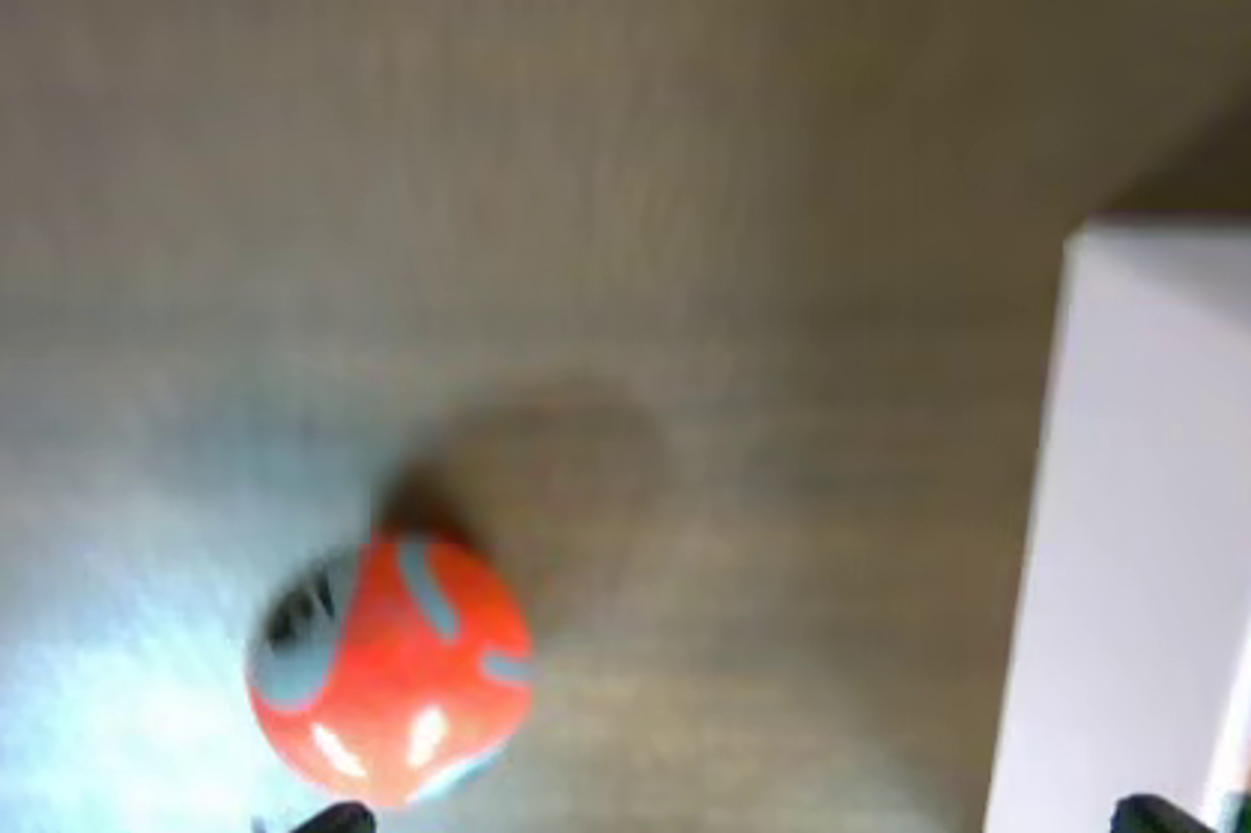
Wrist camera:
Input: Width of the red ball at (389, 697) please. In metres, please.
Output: 0.057 metres
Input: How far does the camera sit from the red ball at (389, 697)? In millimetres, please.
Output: 195 millimetres
